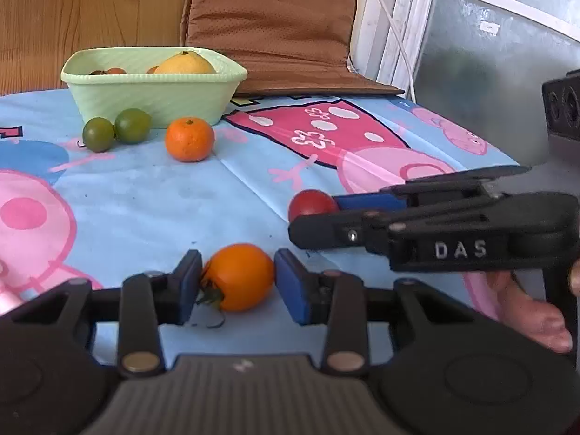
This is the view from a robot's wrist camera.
### Which side of the image has the green basket at x=168, y=97 in it, right or left?
left

### If the camera had to dodge the tangerine at x=189, y=137, which way should it dodge, left or right?
right

